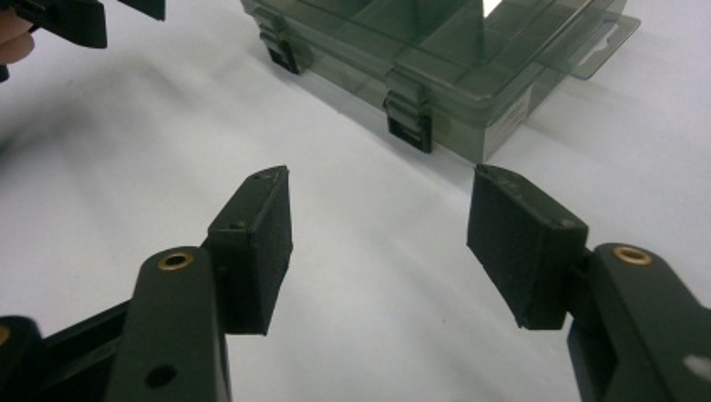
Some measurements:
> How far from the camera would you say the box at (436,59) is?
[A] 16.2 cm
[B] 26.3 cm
[A]
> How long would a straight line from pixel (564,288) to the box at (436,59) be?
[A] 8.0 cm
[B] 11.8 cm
[B]
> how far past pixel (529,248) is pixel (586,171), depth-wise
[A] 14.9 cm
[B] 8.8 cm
[B]
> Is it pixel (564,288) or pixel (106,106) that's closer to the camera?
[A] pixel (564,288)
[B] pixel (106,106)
[A]
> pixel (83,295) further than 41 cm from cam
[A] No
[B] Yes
[A]
